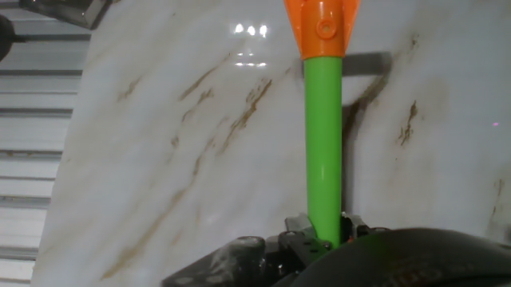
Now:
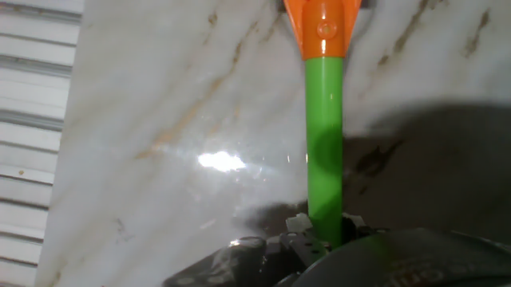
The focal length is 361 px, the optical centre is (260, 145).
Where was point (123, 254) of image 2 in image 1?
out of view
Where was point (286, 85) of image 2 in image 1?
[228, 176]
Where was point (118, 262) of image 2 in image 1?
out of view
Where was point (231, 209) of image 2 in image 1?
out of view
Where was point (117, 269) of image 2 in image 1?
out of view
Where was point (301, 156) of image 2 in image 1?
hidden
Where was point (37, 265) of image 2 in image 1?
out of view
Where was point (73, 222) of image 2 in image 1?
out of view
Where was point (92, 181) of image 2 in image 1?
out of view
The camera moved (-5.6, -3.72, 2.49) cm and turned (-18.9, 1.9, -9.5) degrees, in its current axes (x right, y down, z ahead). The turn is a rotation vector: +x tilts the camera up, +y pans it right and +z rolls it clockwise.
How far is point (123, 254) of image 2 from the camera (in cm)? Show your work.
Same point in image 1: out of view, so can't triangulate
Depth ≈ 29.0 cm
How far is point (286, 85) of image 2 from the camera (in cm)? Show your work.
Same point in image 1: (228, 176)
Lens distortion: small
Corrected for the turn = (228, 176) rotated by (18.9, -1.9, 9.5) degrees = (220, 48)
Disparity in x = 220 - 286 = -66 px
Pixels from centre = 220 - 260 = -40 px
Depth = (focal length × move right - pixels from centre × move ahead) / disparity = (361 × (-5.6) - (-40) × 2.49) / (-66) = (-2021.6 - (-99.6)) / (-66) = -1922 / (-66) = 29.1 cm
